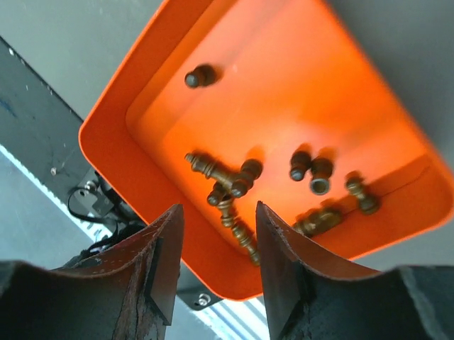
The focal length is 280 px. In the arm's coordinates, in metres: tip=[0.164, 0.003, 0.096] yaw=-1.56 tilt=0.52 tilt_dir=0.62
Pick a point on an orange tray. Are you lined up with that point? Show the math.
Orange tray: pixel (296, 84)
Where the gripper would land: (255, 152)
Error right in the picture: about 0.027 m
Error up in the picture: about 0.055 m
Picture right, in the arm's axes = (cos(yaw), sin(yaw)) = (cos(-1.56), sin(-1.56)) = (0.011, -1.000)
Picture up, in the arm's axes = (-sin(yaw), cos(yaw)) = (1.000, 0.011)
Move = error right * picture right + error up * picture up = 0.027 * (0.011, -1.000) + 0.055 * (1.000, 0.011) = (0.055, -0.026) m
Goal = tip + move = (0.164, 0.003) + (0.055, -0.026) = (0.219, -0.023) m
Distance to move = sqrt(0.055^2 + (-0.026)^2) = 0.061 m
Lined up (within 0.02 m)? 0.061 >= 0.02, so no
